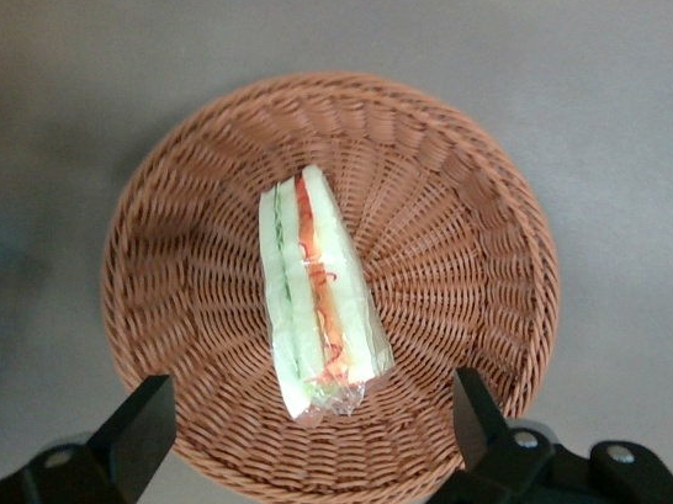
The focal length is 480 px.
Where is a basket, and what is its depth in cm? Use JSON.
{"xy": [517, 247], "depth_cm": 31.1}
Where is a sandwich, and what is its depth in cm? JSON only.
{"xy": [317, 296], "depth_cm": 25.5}
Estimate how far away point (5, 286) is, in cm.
36.1
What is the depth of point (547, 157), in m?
0.349
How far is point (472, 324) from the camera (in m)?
0.354
